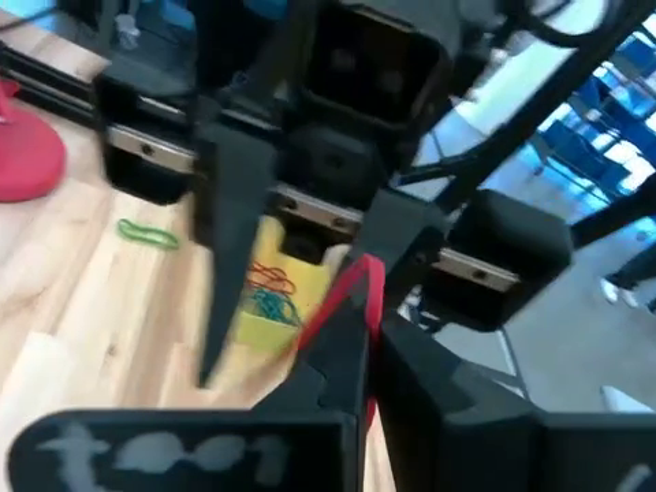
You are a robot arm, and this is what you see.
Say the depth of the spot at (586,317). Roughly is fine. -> 333 cm
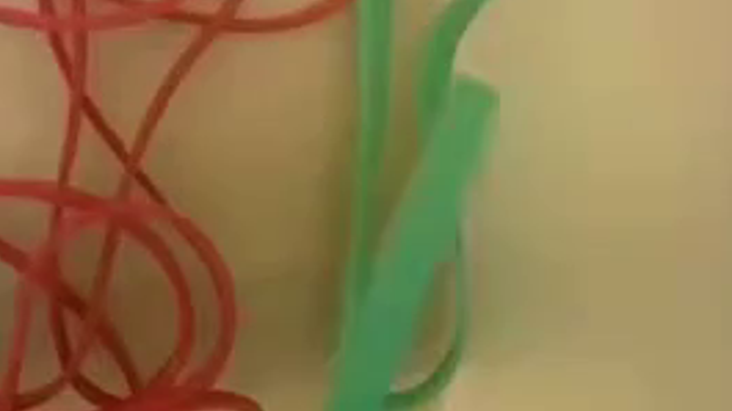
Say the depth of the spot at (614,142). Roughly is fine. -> 15 cm
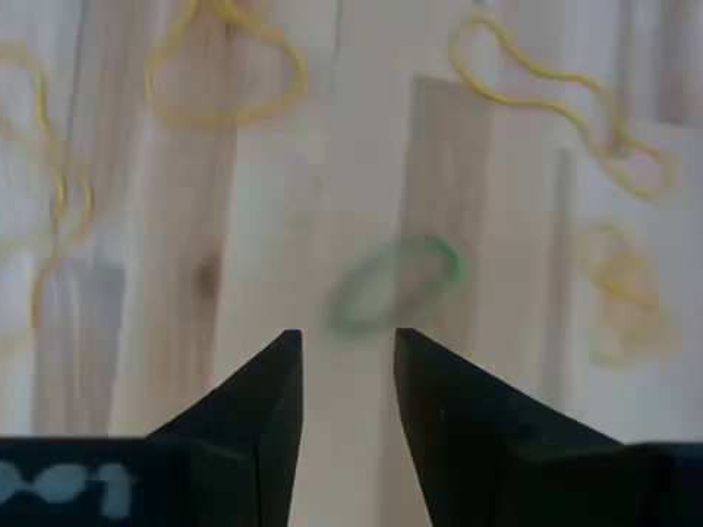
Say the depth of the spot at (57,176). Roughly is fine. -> 21 cm
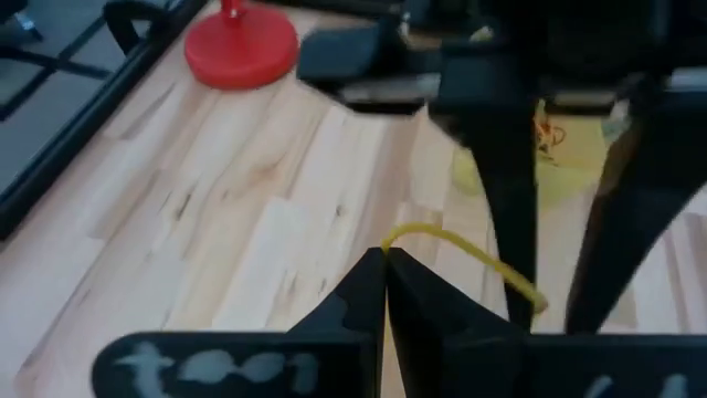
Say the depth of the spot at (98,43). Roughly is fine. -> 183 cm
